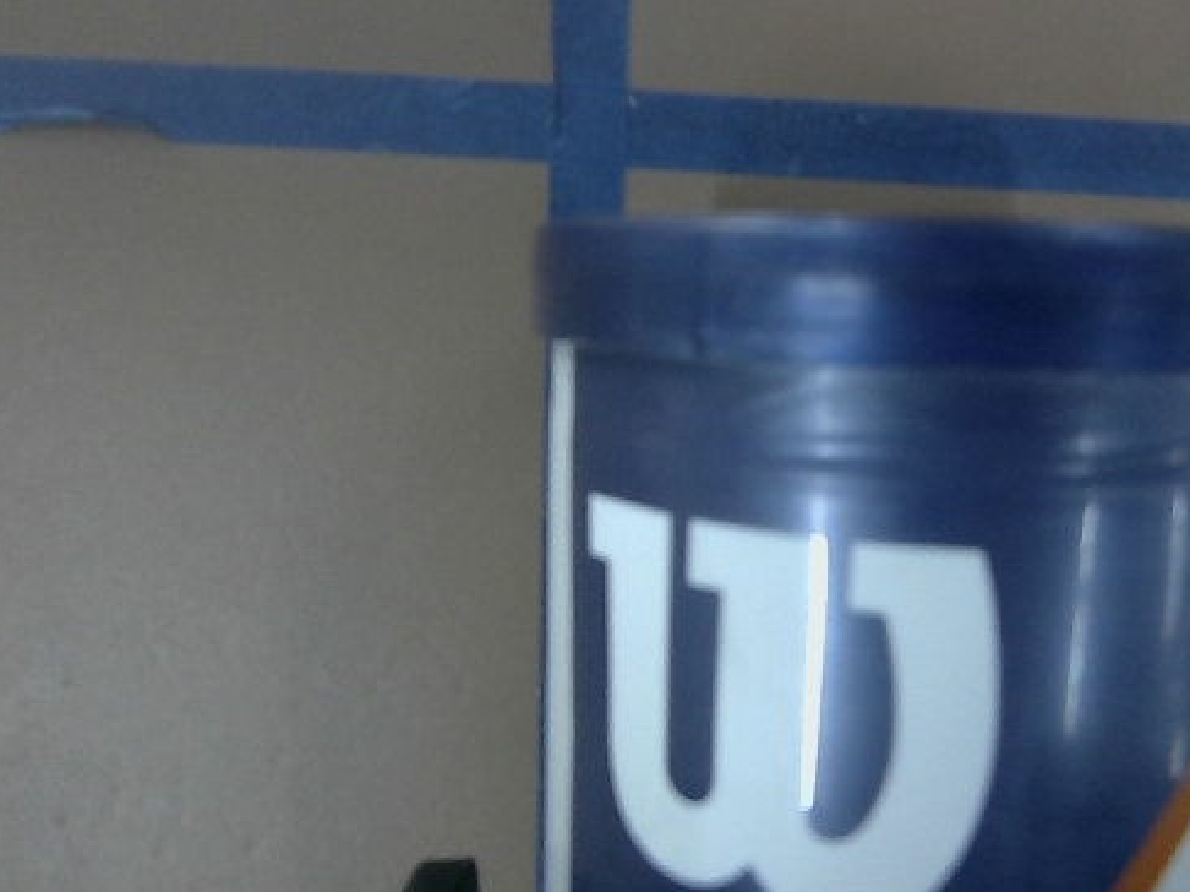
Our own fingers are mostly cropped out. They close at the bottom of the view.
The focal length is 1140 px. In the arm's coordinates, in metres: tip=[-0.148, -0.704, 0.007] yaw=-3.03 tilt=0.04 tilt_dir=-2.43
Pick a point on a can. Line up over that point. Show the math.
Can: pixel (926, 689)
Spot straight below the gripper: (818, 878)
Error right in the image: about 0.009 m
Error up in the image: about 0.036 m
Image right, in the arm's axes = (cos(yaw), sin(yaw)) = (cos(-3.03), sin(-3.03)) = (-0.994, -0.111)
Image up, in the arm's axes = (-sin(yaw), cos(yaw)) = (0.111, -0.994)
Move = error right * image right + error up * image up = 0.009 * (-0.994, -0.111) + 0.036 * (0.111, -0.994) = (-0.005, -0.037) m
New position = tip + move = (-0.148, -0.704) + (-0.005, -0.037) = (-0.153, -0.741) m
Length of the move = sqrt((-0.005)^2 + (-0.037)^2) = 0.037 m
Lined up before the move (within 0.02 m)? 0.037 >= 0.02, so no
